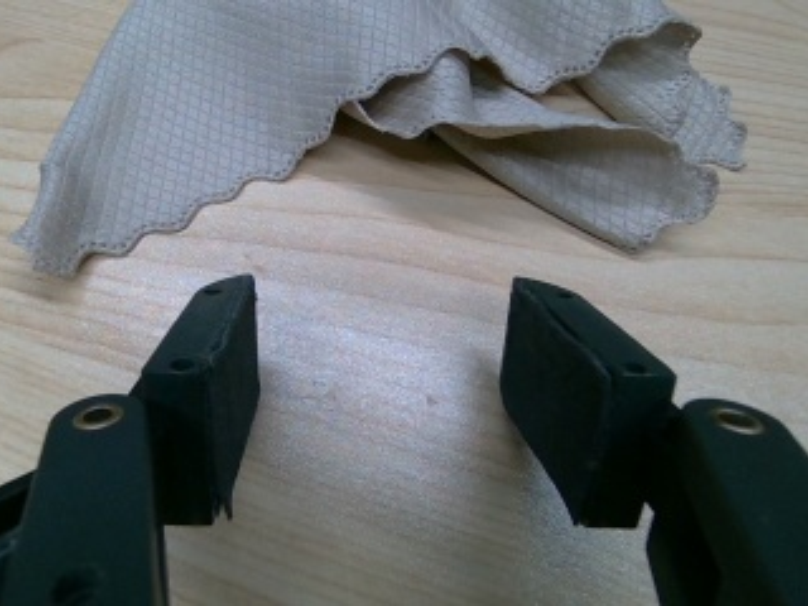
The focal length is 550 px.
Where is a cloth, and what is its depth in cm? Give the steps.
Pixel: (385, 87)
Edge pixels: (55, 139), (728, 109)
Apparent span = √((728 - 55)² + (139 - 109)²) = 674 px
Real span ≈ 17.4 cm
Distance = focal length · real span / apparent span = 550 · 17.4 / 674 = 14.2 cm
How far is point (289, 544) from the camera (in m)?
0.093
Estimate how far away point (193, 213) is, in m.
0.128
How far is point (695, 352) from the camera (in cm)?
11.1
